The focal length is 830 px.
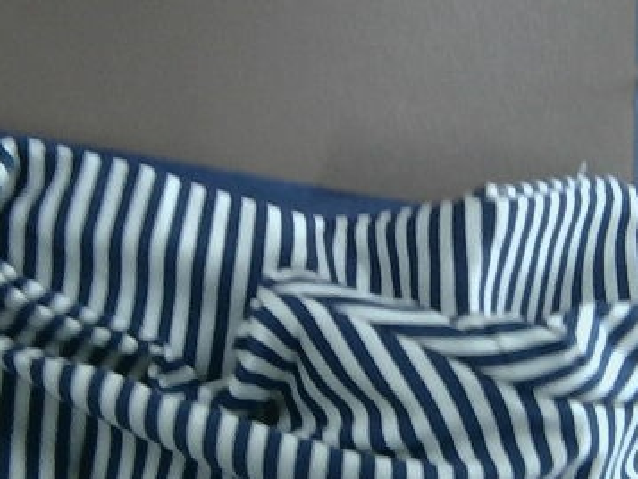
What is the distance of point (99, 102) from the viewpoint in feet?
0.727

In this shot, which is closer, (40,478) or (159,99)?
(40,478)

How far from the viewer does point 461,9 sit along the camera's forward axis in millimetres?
258

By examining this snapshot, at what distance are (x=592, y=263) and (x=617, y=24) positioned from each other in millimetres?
84

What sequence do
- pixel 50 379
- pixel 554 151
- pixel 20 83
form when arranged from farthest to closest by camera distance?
pixel 554 151, pixel 20 83, pixel 50 379

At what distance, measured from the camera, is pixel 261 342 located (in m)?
0.204

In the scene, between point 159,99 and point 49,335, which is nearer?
point 49,335

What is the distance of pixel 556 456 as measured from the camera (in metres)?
0.199

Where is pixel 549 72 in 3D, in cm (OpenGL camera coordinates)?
(7.2, 5.2, -26.1)

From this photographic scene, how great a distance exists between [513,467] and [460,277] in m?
0.052

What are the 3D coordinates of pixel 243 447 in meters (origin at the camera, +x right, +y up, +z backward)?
(-0.017, -0.048, -0.190)

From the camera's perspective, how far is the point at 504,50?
25.9cm

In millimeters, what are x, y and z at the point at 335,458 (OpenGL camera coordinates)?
(4, -50, -189)

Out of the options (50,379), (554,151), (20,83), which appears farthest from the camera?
(554,151)

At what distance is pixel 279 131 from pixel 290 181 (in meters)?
0.014

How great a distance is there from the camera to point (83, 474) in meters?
0.199

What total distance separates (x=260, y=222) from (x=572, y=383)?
0.295ft

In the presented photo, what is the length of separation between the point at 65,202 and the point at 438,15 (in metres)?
0.125

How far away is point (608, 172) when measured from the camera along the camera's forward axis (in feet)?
0.849

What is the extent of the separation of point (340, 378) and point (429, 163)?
0.249 ft

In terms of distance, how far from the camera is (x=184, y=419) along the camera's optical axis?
191 millimetres

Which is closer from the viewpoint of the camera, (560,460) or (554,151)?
(560,460)

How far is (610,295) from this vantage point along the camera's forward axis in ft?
0.787
